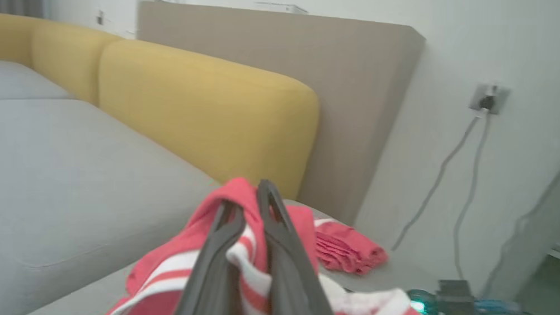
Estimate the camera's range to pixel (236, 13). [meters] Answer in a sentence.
In this image, the depth of pixel (236, 13) is roughly 1.167 m.
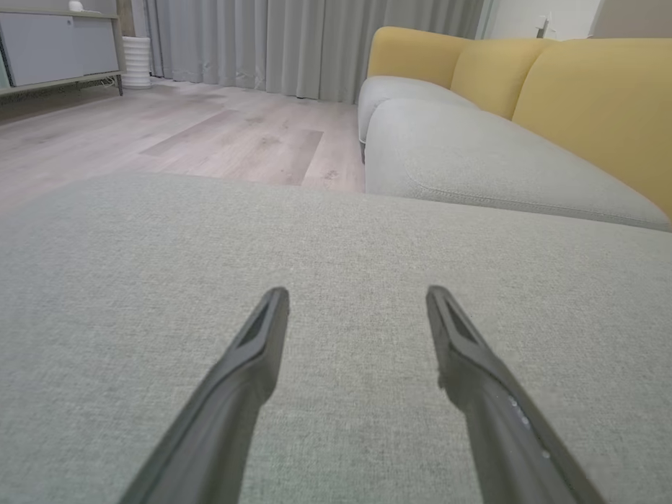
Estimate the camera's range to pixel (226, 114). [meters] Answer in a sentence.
In this image, the depth of pixel (226, 114) is roughly 2.450 m.
